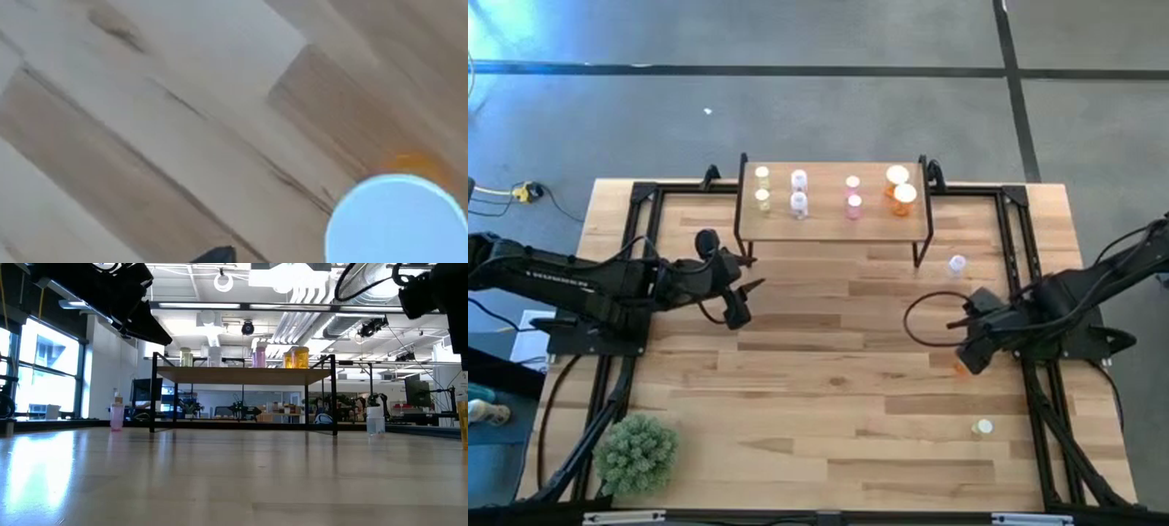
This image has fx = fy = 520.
Depth ordering question: the orange bottle seen at (400, 245) in front of the spot at (332, 22) relative to the camera?
Yes.
Tell me how far into the scene the spot at (257, 121) sits, measured from the camera.
227 mm.
quick check: the spot at (371, 227) or the spot at (398, 164) closer to cam?
The spot at (371, 227).
I need to know if the spot at (433, 259) is closer than 100 mm to the camera.
No.
